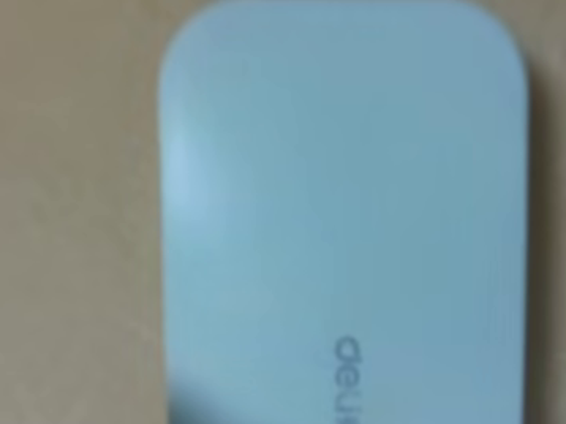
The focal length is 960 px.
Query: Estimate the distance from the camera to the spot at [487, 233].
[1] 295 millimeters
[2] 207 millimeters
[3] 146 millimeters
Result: [3]
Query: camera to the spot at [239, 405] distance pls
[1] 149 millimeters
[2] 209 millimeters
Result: [1]
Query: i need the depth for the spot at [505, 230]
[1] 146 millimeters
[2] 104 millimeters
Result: [1]
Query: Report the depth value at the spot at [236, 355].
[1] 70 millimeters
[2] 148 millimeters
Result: [2]
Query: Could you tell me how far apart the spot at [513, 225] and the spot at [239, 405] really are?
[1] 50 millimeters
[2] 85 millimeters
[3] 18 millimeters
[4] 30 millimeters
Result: [1]
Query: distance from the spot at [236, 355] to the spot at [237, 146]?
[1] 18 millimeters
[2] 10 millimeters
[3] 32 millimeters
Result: [3]
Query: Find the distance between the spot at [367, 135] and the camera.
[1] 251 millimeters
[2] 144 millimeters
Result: [2]
